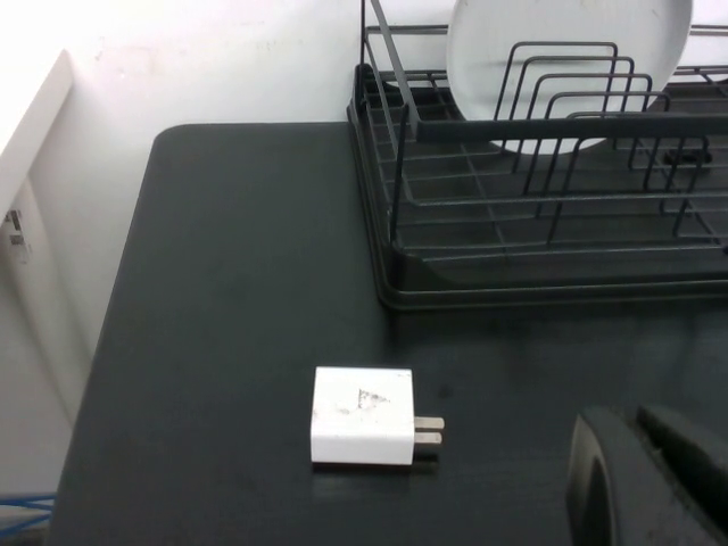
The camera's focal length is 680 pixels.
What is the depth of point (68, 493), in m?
0.363
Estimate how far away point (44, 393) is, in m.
0.920
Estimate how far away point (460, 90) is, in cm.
57.3
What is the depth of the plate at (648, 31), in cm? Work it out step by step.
Actual size ≈ 19.0 cm
Opposite edges: (447, 60), (679, 60)
Size in pixels = 679 − 447 = 232 px
Distance from the camera = focal length × actual size ÷ size in pixels = 680 × 19.0 ÷ 232 = 55.7 cm
